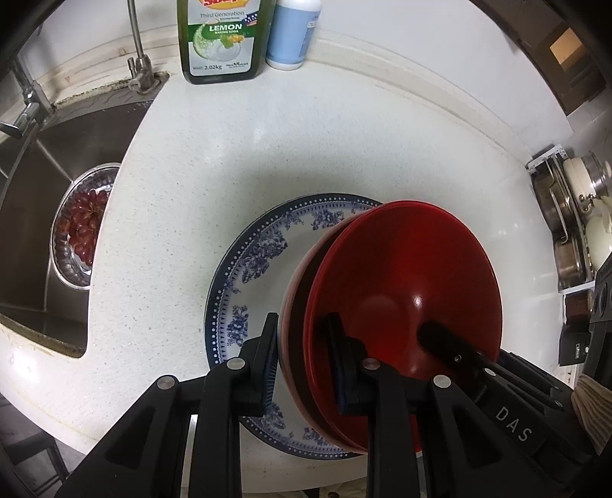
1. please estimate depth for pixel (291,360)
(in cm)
I'd estimate 8.9 cm.
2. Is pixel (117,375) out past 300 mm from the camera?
No.
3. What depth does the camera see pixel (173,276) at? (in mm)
About 169 mm.
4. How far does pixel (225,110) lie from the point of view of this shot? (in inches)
Depth: 8.6 in.
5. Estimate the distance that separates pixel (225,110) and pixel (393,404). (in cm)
Roughly 29.4 cm.
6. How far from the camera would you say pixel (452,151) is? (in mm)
Depth: 301 mm.
